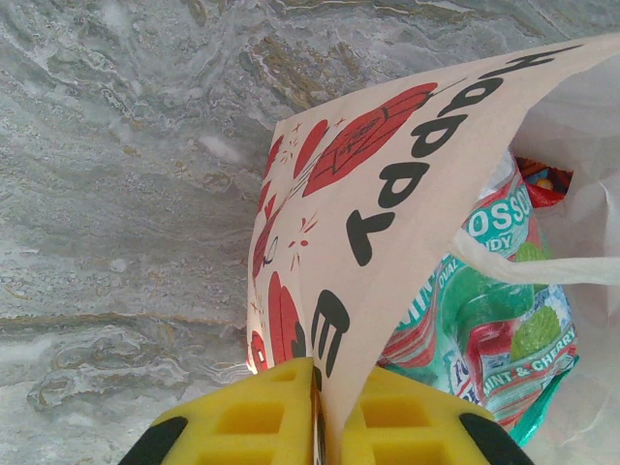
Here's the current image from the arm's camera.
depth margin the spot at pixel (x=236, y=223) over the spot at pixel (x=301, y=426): 0.244 m.
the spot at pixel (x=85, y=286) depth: 0.266 m.
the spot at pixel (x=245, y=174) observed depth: 0.304 m.
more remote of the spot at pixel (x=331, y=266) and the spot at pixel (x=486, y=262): The spot at pixel (x=486, y=262).
